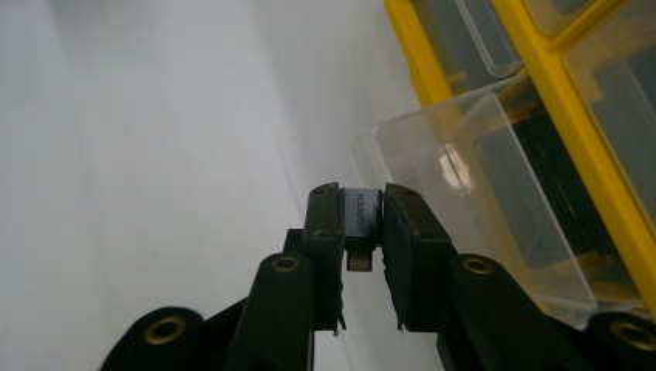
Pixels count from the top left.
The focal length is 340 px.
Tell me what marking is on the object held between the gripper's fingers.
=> It has the word UGREEN printed on it.
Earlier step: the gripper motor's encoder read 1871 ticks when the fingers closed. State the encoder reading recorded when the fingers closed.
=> 1871 ticks
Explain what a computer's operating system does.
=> It manages the computer's hardware and lets other programs run on it.
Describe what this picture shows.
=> A black two-fingered gripper holds a small grey USB adapter over a white surface, next to a yellow-framed organizer with clear plastic drawers.
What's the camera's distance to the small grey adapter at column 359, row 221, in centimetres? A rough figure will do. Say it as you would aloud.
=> Ten centimetres.
